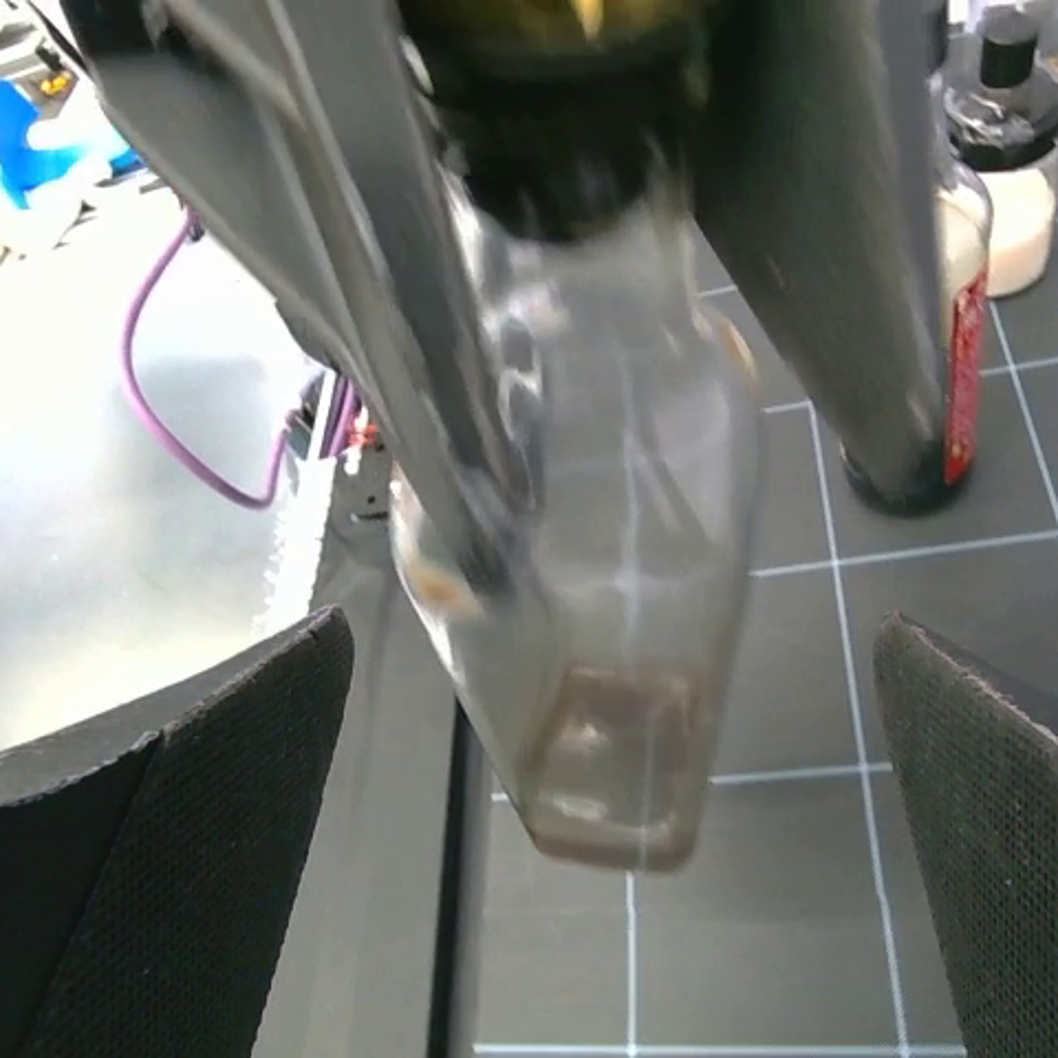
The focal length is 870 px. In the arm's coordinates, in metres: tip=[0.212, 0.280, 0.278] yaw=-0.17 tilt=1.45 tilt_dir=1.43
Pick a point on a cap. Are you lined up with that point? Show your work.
Cap: pixel (999, 49)
Where the gripper would land if lowered vertically: (780, 899)
Offset right in the picture: about 0.147 m
Offset up in the picture: about 0.327 m
Picture right, in the arm's axes = (cos(yaw), sin(yaw)) = (cos(-0.17), sin(-0.17)) = (0.986, -0.169)
Picture up, in the arm's axes = (-sin(yaw), cos(yaw)) = (0.169, 0.986)
Move = offset right * picture right + offset up * picture up = 0.147 * (0.986, -0.169) + 0.327 * (0.169, 0.986) = (0.200, 0.298) m
Goal = tip + move = (0.212, 0.280) + (0.200, 0.298) = (0.412, 0.578) m
Distance to move = sqrt(0.200^2 + 0.298^2) = 0.359 m
Lined up (within 0.02 m)? 0.359 >= 0.02, so no
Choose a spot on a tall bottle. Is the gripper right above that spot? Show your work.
Tall bottle: pixel (959, 197)
Where the gripper would land if lowered vertically: (780, 899)
Offset right in the picture: about 0.101 m
Offset up in the picture: about 0.195 m
Picture right, in the arm's axes = (cos(yaw), sin(yaw)) = (cos(-0.17), sin(-0.17)) = (0.986, -0.169)
Picture up, in the arm's axes = (-sin(yaw), cos(yaw)) = (0.169, 0.986)
Move = offset right * picture right + offset up * picture up = 0.101 * (0.986, -0.169) + 0.195 * (0.169, 0.986) = (0.133, 0.175) m
Goal = tip + move = (0.212, 0.280) + (0.133, 0.175) = (0.345, 0.455) m
Distance to move = sqrt(0.133^2 + 0.175^2) = 0.220 m
Lined up (within 0.02 m)? 0.220 >= 0.02, so no
